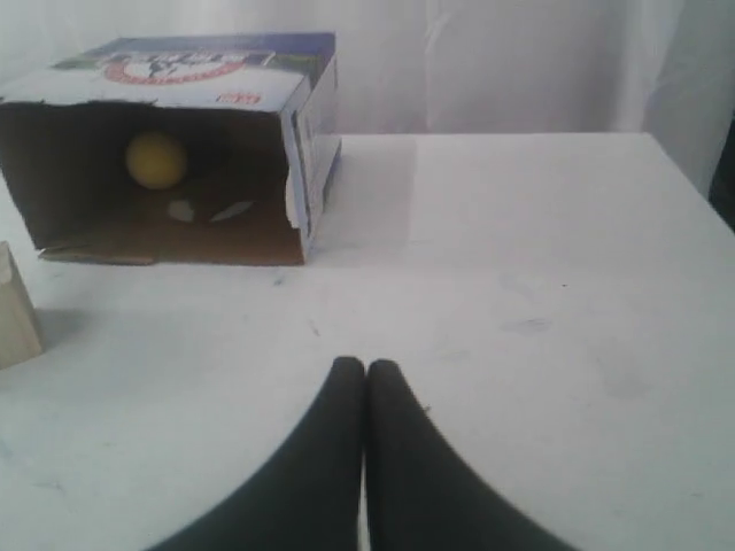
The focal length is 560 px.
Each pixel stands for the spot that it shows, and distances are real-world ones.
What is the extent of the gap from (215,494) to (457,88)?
1.921 feet

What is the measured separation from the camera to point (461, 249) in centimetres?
47.4

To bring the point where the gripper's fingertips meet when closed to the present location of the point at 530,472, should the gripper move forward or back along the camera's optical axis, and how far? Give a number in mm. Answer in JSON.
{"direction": "forward", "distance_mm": 176}

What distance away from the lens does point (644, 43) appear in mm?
699

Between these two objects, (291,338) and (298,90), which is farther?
(298,90)

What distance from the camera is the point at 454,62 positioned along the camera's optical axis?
0.715 m

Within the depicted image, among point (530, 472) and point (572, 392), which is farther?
point (572, 392)

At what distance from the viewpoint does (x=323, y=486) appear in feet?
0.235

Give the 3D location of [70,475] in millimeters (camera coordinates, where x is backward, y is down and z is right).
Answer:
(-308, 121, -159)

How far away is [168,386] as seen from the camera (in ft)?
1.183

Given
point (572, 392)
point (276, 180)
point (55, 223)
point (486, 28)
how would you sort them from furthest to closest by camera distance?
point (486, 28)
point (276, 180)
point (55, 223)
point (572, 392)

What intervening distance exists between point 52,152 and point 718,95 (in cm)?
76.5

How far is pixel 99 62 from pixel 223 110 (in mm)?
186

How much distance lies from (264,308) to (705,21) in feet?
2.070

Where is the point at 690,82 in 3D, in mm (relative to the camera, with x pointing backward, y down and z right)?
(-722, -214, 410)

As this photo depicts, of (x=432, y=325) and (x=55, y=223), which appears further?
(x=55, y=223)

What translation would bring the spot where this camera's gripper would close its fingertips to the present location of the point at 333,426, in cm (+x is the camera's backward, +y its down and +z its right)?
(3.3, -0.5, -0.4)

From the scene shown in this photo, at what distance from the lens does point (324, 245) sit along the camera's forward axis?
48.9 cm

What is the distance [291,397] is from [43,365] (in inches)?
6.81

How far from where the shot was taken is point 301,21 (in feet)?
2.285

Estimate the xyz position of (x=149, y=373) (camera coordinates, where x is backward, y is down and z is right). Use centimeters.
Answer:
(-37.0, 7.9, -14.0)

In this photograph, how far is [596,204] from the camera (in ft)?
1.726

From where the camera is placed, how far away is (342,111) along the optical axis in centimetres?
75.9

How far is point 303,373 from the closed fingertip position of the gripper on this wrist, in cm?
25.1

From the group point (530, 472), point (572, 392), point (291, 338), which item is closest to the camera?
point (530, 472)

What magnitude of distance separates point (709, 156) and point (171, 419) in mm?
762

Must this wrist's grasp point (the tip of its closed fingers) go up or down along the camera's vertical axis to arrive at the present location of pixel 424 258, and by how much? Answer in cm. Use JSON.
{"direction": "up", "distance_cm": 2.6}
